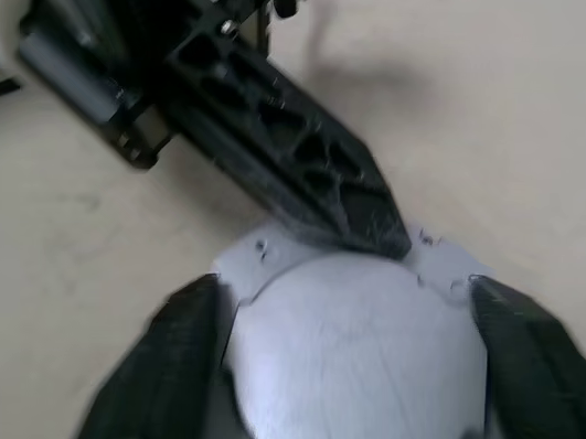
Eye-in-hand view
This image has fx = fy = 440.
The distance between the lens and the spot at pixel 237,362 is 89 millimetres.
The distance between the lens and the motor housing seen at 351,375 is 84 millimetres.
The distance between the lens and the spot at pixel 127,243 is 138 millimetres.
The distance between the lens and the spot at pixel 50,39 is 102 millimetres.
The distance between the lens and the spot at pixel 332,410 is 81 millimetres.
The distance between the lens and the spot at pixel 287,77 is 105 millimetres.
